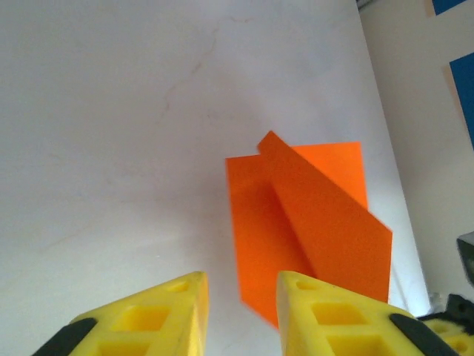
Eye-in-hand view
Distance from the claw tips to the paper plane located at [311, 237] is estimated at 0.101 meters.
